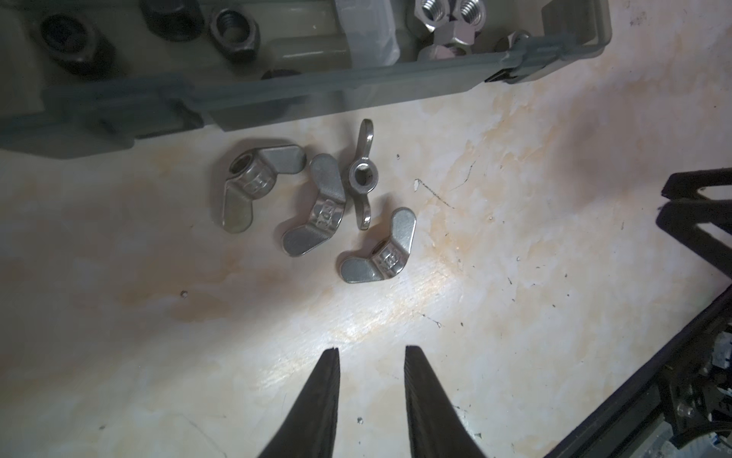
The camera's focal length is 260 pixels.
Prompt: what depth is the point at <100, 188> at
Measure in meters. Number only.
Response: 0.118

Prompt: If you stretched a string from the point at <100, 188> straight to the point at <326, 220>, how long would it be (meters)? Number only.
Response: 0.105

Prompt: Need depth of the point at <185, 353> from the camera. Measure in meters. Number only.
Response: 0.130

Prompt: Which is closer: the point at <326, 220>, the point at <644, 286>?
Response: point at <326, 220>

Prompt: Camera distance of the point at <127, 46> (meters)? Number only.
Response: 0.118

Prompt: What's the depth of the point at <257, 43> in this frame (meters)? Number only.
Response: 0.128

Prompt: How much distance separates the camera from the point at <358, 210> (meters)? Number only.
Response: 0.141

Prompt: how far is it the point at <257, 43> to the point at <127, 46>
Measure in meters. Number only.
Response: 0.057

